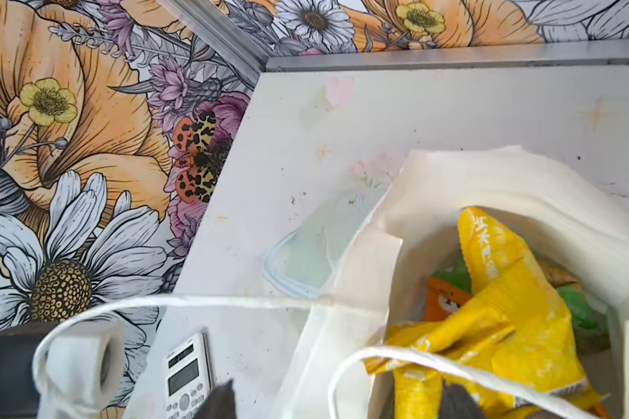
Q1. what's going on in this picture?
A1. an open cream bag with colourful packets inside sits on a white surface next to a small device, with bold floral wallpaper behind.

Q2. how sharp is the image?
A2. a bit soft and grainy

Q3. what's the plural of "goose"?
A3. the plural of "goose" is "geese".

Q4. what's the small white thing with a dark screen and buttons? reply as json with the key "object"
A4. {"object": "remote control"}

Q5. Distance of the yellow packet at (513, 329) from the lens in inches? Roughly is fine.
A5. 8 inches

